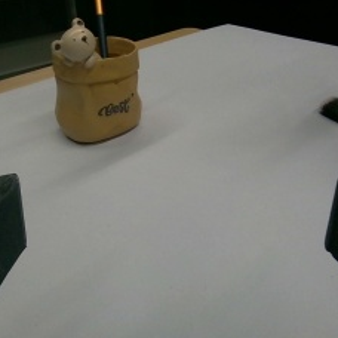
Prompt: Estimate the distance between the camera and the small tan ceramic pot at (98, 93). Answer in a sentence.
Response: Along the camera's viewing axis, the small tan ceramic pot at (98, 93) is 27.4 centimetres out.

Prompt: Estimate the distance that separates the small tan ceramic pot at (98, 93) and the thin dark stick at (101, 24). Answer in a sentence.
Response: Measured in 3D, the distance from the small tan ceramic pot at (98, 93) to the thin dark stick at (101, 24) is 7.9 centimetres.

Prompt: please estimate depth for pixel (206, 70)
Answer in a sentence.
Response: Measured from the camera, pixel (206, 70) is 46.2 centimetres away.

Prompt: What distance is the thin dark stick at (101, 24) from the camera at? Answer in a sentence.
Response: The distance between the lens and the thin dark stick at (101, 24) is 30.2 centimetres.

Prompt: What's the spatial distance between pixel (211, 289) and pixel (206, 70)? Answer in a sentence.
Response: The distance separating pixel (211, 289) and pixel (206, 70) is roughly 34.8 centimetres.

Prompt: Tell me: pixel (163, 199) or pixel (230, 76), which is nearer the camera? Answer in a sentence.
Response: Of pixel (163, 199) and pixel (230, 76), the camera is closer to pixel (163, 199).

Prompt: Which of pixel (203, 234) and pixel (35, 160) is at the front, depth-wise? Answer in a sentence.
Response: Checking pixel (203, 234) against pixel (35, 160), the one with less depth is pixel (203, 234).

